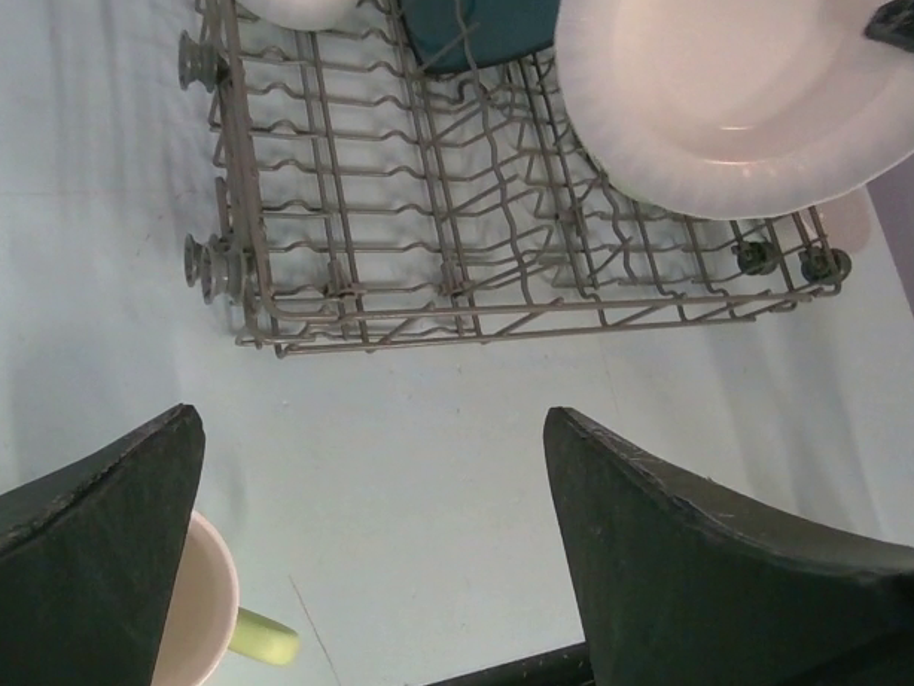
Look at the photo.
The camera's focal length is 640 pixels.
the yellow-green mug at (209, 625) lateral position vs fingertips (millimetres): 65 left
the white round plate at (743, 109) horizontal side vs hand: right
the white round plate at (743, 109) approach depth from the gripper tips (millimetres): 219
